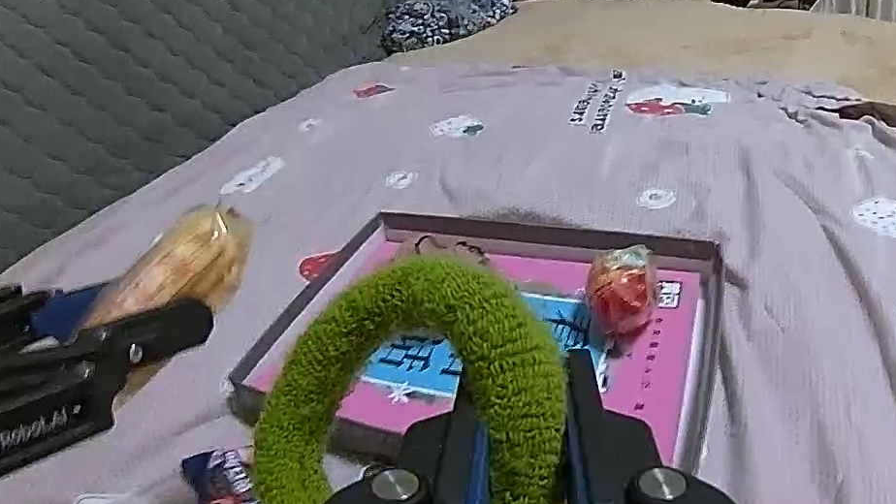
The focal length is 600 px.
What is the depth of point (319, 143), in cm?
75.1
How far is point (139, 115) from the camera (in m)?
0.75
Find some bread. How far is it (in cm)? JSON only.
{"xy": [188, 266], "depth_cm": 19.6}
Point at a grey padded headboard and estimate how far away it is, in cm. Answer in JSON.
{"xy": [52, 4], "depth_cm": 59.3}
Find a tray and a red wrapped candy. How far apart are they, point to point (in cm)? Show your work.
Tray: at (702, 392), depth: about 34.6 cm
Red wrapped candy: at (620, 290), depth: about 38.6 cm
Difference across the image: about 7.6 cm
Depth difference = 38.6 - 34.6 = 4.0 cm
Straight-line distance = sqrt(difference across the image^2 + depth difference^2) = sqrt(7.6^2 + 4.0^2) = 8.6 cm
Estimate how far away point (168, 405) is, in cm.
36.1
